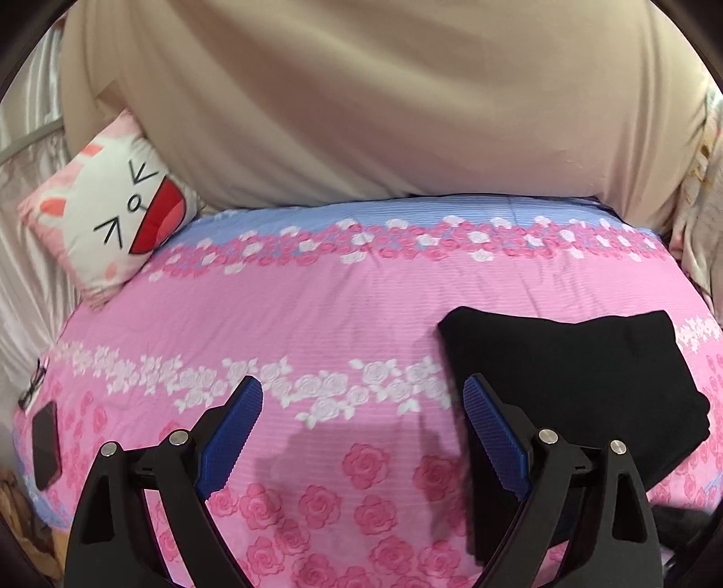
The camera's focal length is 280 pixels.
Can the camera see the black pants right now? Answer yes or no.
Yes.
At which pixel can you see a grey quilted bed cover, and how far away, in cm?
Not in the image.
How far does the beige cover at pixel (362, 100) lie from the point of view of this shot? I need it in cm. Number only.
32.7
